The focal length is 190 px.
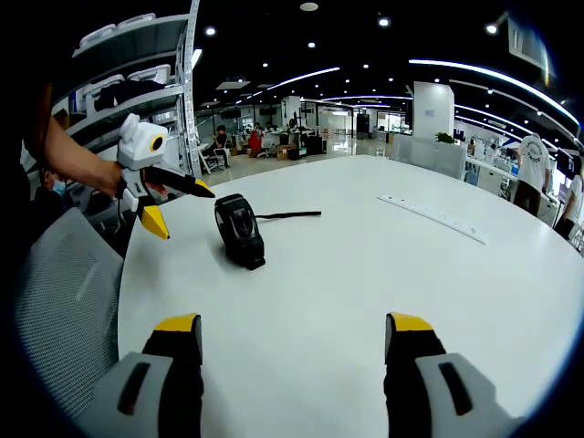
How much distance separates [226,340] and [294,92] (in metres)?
6.018

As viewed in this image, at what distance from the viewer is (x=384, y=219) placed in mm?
331

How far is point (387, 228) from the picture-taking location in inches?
11.98

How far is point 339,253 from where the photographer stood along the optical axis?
0.841 ft

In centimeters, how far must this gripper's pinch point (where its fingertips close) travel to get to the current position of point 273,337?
5.6

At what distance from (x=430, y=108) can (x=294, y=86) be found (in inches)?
146.13

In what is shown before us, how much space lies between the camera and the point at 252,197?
17.28 inches

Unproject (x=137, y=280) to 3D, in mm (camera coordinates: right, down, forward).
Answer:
(-234, 81, 205)

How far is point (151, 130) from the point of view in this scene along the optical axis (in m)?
0.175

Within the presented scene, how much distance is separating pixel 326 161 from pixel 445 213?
50.0 cm

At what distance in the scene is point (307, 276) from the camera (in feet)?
0.733

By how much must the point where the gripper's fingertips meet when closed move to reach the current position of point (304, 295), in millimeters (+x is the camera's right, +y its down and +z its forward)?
(6, 13, 73)

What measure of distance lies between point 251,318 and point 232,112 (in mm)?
5852

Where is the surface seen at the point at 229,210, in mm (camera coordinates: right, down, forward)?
(-77, -18, 215)

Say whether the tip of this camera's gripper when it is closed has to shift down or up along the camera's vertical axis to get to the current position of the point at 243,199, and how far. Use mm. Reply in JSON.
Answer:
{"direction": "up", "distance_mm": 94}

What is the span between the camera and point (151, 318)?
6.21 inches

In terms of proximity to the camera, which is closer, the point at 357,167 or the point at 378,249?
the point at 378,249

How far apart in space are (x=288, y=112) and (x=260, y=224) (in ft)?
17.984

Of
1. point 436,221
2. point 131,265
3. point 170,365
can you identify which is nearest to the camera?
point 170,365

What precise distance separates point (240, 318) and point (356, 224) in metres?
0.236

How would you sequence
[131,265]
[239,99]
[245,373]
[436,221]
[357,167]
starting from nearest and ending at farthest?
[245,373] → [131,265] → [436,221] → [357,167] → [239,99]

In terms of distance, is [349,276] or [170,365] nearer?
[170,365]

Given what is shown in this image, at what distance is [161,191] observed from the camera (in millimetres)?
227

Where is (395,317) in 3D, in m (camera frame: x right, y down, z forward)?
(0.060, 0.054, 0.094)

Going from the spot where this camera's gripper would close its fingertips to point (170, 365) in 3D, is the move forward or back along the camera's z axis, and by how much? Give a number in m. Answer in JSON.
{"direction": "back", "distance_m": 0.073}

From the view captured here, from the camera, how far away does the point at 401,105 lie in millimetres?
4358

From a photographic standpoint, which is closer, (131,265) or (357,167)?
(131,265)
